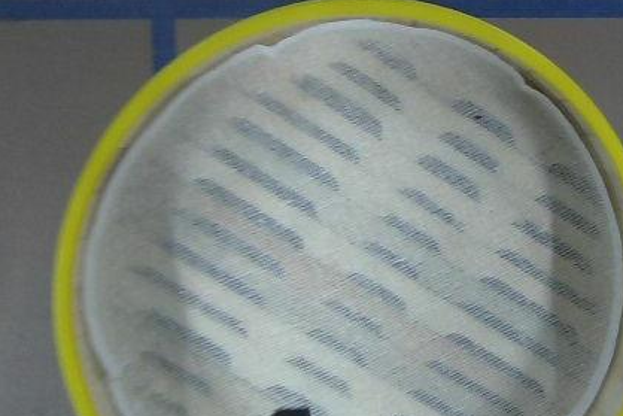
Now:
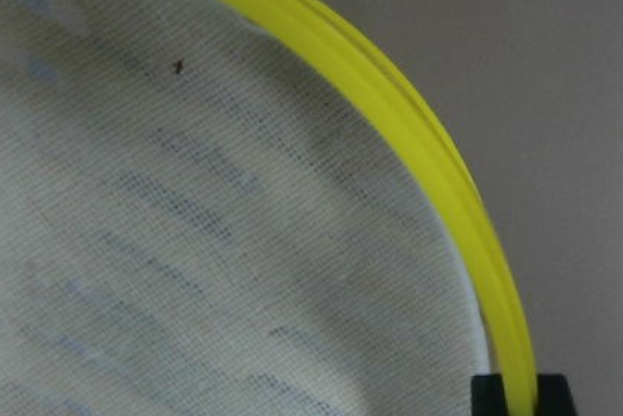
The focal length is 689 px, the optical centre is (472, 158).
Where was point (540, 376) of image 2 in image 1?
on the gripper
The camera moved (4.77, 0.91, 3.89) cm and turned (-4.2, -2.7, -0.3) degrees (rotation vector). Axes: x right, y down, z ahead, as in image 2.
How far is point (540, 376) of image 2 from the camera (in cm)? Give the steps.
Match in image 1: it moves with the camera, so can't triangulate
Estimated depth ≈ 15.6 cm
